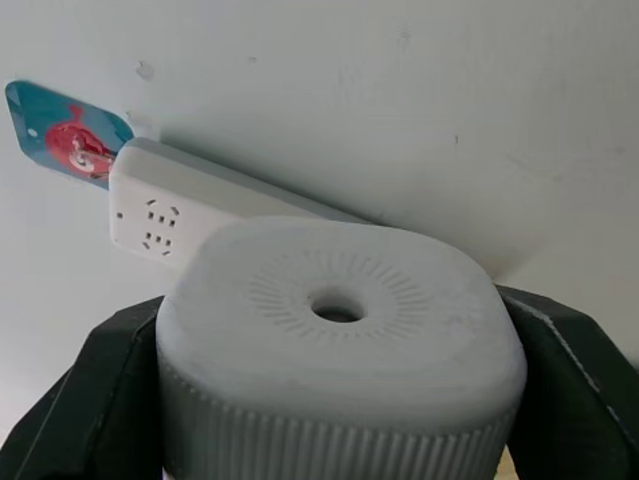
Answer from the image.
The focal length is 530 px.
I need to know which of pixel (215, 412) and pixel (427, 133) is farther from the camera. Return JSON.
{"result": "pixel (427, 133)"}
Where along the depth axis is pixel (142, 378), counting from the camera? Use centimeters. Return JSON.
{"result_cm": 7.2}
Estimate the camera's range to pixel (585, 416). Use centimeters. Return JSON.
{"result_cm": 6.6}
How far is it from pixel (416, 253) over to pixel (142, 378)? Use centimeters. Return JSON.
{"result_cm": 5.4}
Guess how far pixel (592, 156) is from the lens. Use centimeters. Return JSON.
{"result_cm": 23.1}
What depth would a depth sensor at the camera report for pixel (416, 253)? Use centimeters. Return JSON.
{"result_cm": 10.0}
